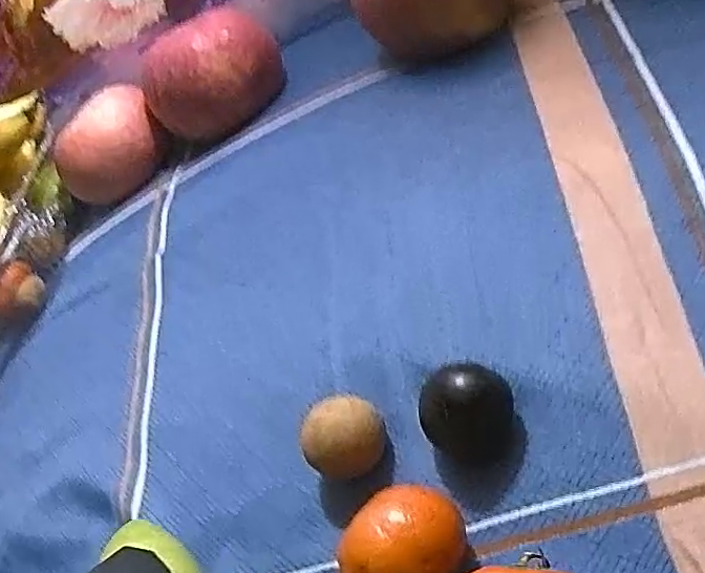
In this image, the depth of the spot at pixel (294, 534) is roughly 20.1 cm.
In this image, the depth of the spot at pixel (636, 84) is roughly 22.8 cm.
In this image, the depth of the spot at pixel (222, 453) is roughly 23.5 cm.
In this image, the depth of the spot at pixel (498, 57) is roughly 27.5 cm.
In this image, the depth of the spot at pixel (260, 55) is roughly 33.0 cm.
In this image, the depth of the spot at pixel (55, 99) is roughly 40.4 cm.
